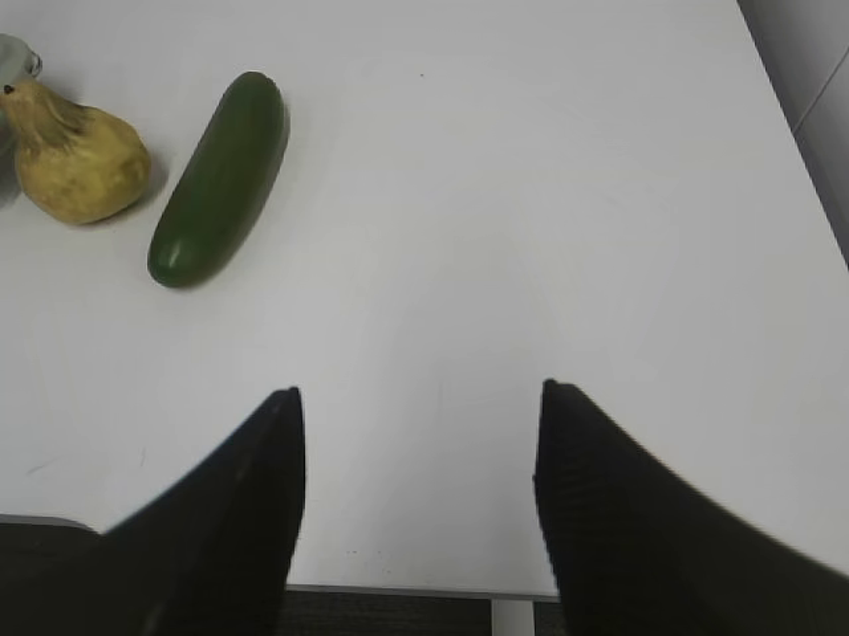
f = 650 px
The arm's lateral step to align the jaws with the pear is 7.5 in to the left.
The straight-line distance between the gripper tips and the cucumber is 12.2 in.
The distance from the camera to the pear comes out to 14.9 in.
